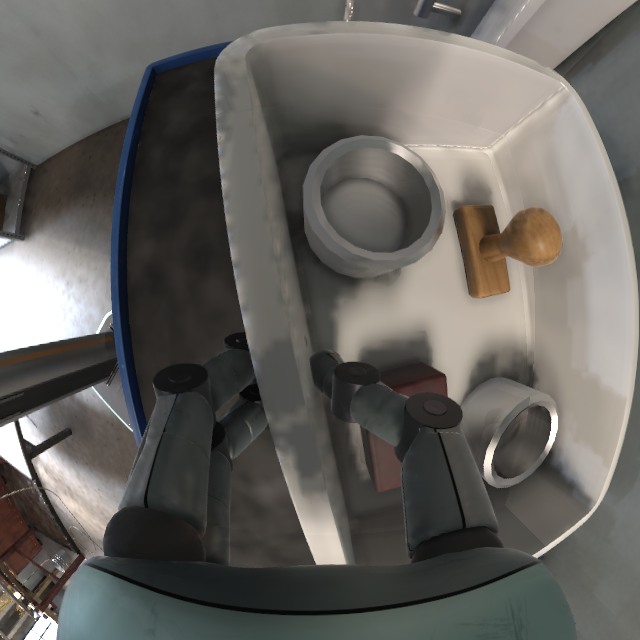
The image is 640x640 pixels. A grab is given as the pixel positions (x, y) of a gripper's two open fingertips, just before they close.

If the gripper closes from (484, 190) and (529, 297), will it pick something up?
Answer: Yes

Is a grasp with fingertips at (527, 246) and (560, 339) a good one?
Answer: No

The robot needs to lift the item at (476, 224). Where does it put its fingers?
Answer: [[509, 184], [518, 305]]

